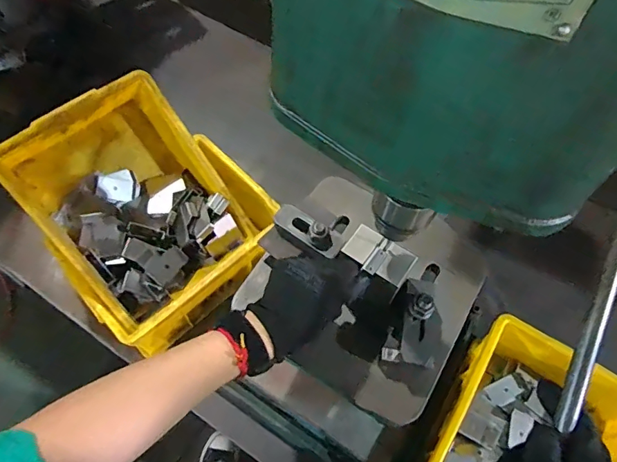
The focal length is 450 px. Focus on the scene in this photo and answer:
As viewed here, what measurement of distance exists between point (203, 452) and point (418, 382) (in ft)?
3.01

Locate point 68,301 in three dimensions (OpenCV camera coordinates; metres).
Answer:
(-0.464, 0.136, 0.871)

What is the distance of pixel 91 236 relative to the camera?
724 mm

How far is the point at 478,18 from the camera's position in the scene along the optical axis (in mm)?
141

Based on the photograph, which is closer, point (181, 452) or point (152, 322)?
point (152, 322)

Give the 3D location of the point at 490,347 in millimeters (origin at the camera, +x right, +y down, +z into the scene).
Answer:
(279, 179, 690)

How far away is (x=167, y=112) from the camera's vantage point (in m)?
0.71

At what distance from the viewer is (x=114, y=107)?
2.506 ft

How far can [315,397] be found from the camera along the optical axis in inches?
27.32

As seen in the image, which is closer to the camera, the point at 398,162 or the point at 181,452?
the point at 398,162

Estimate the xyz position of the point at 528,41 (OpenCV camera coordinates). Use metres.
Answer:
(0.069, -0.060, 0.142)

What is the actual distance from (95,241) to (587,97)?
28.59 inches

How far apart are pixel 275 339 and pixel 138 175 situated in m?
0.53

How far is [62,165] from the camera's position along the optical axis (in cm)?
76.0

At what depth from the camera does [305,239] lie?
0.54 metres

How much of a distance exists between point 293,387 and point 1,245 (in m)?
0.65

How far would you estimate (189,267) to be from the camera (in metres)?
0.78

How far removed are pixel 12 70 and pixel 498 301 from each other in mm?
1123

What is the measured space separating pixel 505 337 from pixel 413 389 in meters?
0.27

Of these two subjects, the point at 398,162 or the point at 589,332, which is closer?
the point at 398,162

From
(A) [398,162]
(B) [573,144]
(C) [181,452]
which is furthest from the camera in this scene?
(C) [181,452]

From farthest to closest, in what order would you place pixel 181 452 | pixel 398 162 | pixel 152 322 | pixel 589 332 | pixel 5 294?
1. pixel 5 294
2. pixel 181 452
3. pixel 152 322
4. pixel 589 332
5. pixel 398 162

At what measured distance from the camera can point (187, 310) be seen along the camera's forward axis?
716mm
